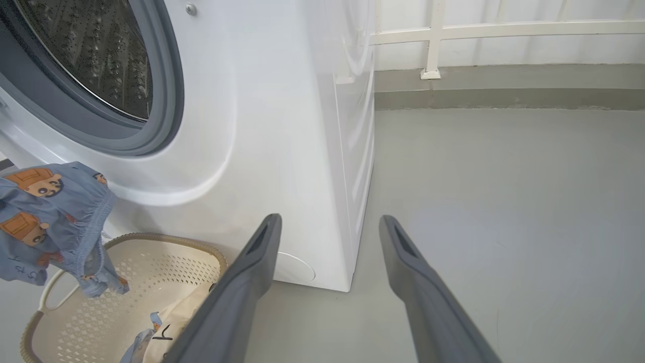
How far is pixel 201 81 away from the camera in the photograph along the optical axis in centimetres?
22.6

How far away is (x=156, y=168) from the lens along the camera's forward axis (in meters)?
0.332

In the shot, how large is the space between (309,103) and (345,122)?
8.4cm

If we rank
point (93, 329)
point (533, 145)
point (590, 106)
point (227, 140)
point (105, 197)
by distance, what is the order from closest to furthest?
point (227, 140), point (105, 197), point (93, 329), point (533, 145), point (590, 106)

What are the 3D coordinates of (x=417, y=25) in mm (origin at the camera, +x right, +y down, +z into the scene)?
(326, -534, 830)

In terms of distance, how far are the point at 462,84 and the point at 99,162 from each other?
990 millimetres

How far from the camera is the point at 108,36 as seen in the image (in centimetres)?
44.4

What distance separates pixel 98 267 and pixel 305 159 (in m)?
0.341

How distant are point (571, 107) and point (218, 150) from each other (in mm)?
1040

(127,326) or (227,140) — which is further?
(127,326)

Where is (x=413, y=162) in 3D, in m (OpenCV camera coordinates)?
(0.249, -0.051, 0.674)

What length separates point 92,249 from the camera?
0.311 m

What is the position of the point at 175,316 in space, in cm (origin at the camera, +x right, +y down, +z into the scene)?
(-22.7, 20.9, 36.8)

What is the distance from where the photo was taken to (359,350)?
36.5 cm

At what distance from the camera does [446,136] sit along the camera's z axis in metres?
0.738

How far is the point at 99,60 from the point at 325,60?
0.472 meters

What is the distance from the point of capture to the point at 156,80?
233mm

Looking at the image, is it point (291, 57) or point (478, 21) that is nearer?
point (291, 57)

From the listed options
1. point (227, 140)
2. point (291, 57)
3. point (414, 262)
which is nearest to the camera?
point (414, 262)

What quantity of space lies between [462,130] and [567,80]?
0.388 metres

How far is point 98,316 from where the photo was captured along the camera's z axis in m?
0.413

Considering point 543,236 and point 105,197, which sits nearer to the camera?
point 105,197

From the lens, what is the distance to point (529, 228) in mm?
472
